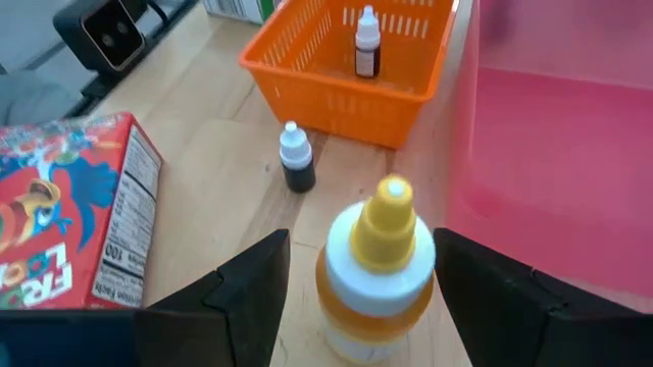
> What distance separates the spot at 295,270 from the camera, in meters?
0.18 meters
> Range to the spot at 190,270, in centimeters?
18 centimeters
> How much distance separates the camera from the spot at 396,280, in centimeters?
8 centimeters
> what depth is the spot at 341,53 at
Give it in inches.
11 inches
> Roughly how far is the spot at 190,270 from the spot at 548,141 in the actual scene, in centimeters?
24 centimeters
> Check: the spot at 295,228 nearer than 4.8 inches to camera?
no
